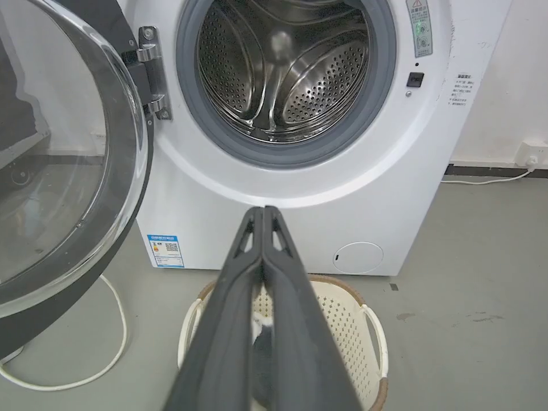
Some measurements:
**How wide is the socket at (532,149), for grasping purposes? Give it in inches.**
Roughly 4.0in

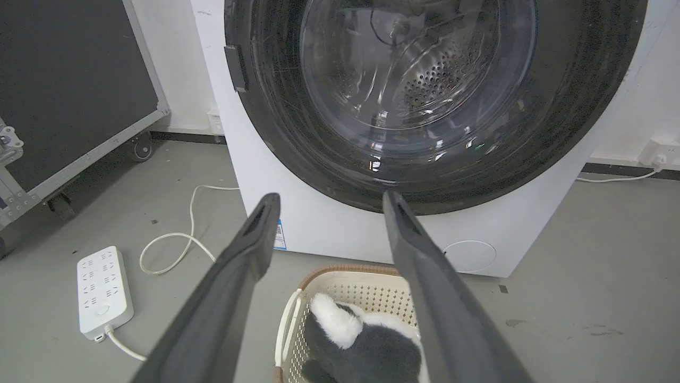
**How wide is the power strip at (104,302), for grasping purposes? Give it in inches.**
Roughly 4.3in

